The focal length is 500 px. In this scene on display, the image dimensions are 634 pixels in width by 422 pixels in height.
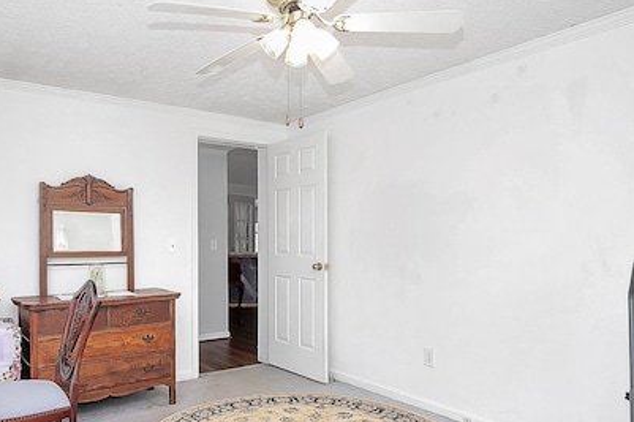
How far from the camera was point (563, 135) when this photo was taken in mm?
3064

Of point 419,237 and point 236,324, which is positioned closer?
point 419,237

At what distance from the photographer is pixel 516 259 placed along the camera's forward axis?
3228 mm

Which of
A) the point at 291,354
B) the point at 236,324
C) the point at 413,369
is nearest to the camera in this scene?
the point at 413,369

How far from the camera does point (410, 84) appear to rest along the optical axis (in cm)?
386

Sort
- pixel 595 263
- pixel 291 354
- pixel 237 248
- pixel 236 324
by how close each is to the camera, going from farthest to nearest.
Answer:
pixel 237 248
pixel 236 324
pixel 291 354
pixel 595 263

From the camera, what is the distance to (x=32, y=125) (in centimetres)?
347

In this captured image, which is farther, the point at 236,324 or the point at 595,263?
the point at 236,324

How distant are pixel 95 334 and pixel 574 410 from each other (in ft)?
9.81

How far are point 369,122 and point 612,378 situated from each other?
242 centimetres

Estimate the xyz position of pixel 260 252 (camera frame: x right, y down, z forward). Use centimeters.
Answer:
(-59, 42, 499)

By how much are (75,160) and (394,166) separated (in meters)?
2.47

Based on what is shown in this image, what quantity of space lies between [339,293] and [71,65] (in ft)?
9.06

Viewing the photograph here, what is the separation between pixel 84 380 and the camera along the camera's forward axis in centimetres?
314

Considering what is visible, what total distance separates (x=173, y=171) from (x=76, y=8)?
6.38 ft

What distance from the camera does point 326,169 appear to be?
14.0 ft

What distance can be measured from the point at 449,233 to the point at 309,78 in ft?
4.80

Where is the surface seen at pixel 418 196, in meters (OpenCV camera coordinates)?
(0.72, -0.09, 3.82)

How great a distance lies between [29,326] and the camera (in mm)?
2992

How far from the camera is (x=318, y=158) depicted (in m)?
4.33

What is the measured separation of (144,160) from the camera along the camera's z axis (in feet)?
13.3

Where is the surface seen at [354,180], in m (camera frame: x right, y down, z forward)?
(0.30, -0.24, 4.31)

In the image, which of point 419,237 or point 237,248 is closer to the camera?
point 419,237
